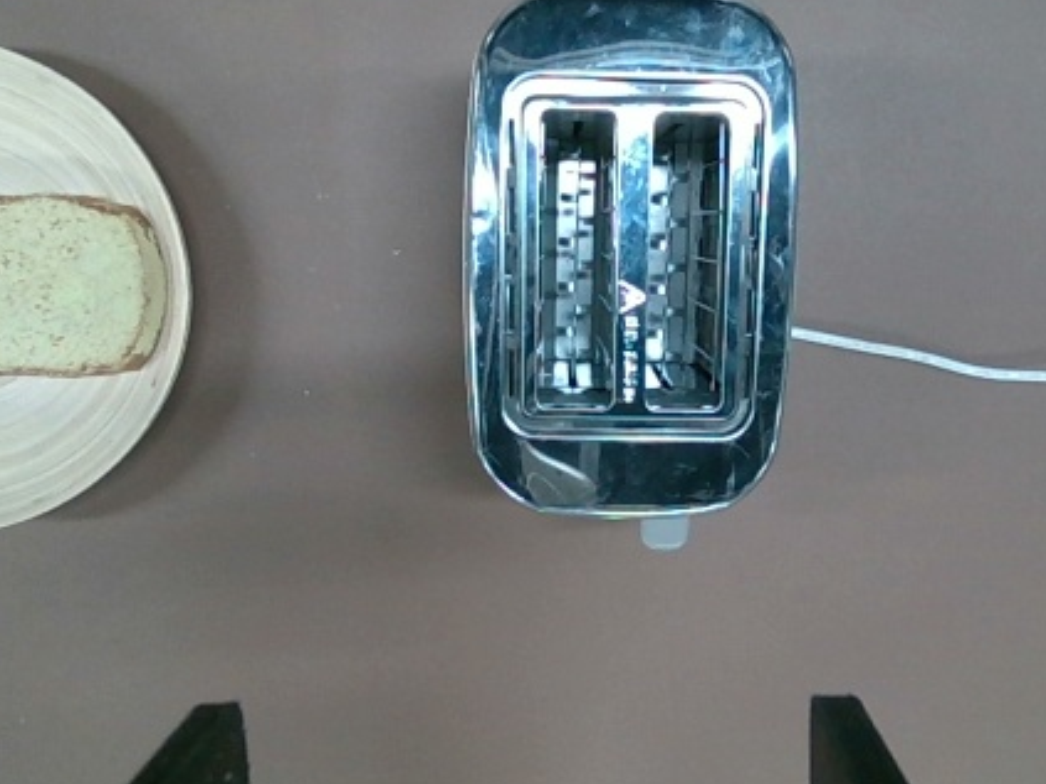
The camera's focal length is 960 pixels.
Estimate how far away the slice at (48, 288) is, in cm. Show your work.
True size ≈ 11.0 cm
Edges: (48, 196), (48, 374)
Size in the image = 374 - 196 = 178 px
Distance from the camera = focal length · true size / size in the image = 960 · 11.0 / 178 = 59.3 cm
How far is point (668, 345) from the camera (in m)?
0.54
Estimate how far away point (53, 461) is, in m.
0.60
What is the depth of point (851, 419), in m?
0.65
